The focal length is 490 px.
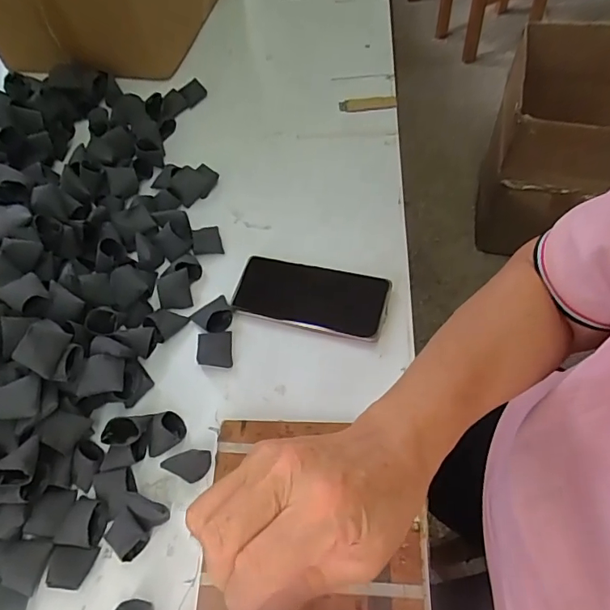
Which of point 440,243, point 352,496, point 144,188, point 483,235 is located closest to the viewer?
point 352,496

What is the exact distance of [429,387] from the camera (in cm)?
27.5

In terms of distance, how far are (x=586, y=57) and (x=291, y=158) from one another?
1.014m

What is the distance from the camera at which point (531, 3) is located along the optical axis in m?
1.992

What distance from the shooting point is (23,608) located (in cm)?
38.7

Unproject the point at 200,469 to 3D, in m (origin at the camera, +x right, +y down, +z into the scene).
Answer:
(-0.095, 0.150, 0.432)

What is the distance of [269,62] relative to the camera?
0.805 meters

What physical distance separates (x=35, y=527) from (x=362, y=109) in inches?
24.68

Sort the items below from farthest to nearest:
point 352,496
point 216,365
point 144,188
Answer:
1. point 144,188
2. point 216,365
3. point 352,496

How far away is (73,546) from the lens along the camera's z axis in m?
0.407

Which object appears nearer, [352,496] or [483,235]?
[352,496]

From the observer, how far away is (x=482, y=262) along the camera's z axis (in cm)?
152.6

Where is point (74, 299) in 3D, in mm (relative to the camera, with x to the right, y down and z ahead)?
(-233, -4, 493)

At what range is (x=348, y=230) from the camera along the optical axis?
1.922ft

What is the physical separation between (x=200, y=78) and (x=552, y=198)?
36.21 inches

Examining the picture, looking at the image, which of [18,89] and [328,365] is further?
[18,89]

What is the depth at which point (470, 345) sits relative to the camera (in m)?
0.304

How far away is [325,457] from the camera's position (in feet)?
0.647

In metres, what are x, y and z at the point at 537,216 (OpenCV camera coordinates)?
(0.600, -0.223, 1.298)

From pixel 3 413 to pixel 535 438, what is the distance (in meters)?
0.424

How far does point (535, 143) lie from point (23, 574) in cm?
120.8

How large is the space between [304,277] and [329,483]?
0.371 metres
